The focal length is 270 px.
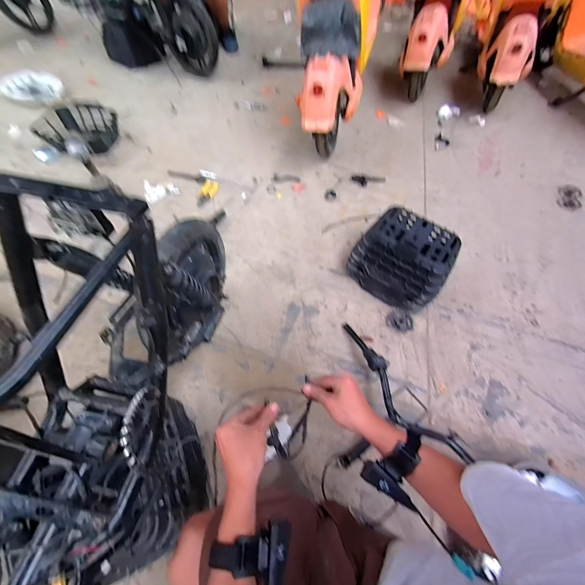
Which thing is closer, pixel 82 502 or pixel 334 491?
pixel 82 502

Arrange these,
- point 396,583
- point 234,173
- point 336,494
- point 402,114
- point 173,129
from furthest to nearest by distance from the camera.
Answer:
1. point 402,114
2. point 173,129
3. point 234,173
4. point 336,494
5. point 396,583

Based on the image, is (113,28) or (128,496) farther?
(113,28)

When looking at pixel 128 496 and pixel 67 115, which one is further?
pixel 67 115

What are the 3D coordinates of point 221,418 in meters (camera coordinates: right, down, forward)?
(-0.200, 0.356, 0.764)

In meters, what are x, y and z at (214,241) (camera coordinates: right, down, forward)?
(-0.230, -0.150, 0.798)

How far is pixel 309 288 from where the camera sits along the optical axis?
1.00m

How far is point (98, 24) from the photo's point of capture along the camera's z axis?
5.709 feet

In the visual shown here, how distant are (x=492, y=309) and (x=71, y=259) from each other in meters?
1.24

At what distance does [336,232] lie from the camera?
1137 millimetres

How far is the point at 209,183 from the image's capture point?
1.25m

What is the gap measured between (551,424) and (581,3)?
2.49 meters

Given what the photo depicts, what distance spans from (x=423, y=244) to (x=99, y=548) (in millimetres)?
1048

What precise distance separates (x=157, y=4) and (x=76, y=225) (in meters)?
1.92

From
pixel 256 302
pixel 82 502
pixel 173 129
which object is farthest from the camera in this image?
pixel 173 129

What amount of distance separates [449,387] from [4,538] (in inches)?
40.27

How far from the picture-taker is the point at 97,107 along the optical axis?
1.35 metres

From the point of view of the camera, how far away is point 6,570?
0.41 m

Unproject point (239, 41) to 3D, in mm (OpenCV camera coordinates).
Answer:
(-394, -1864, 2018)

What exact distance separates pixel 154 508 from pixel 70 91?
2139 mm

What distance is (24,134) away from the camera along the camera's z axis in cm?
138.5

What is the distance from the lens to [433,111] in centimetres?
163.2

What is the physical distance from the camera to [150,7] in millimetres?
1525
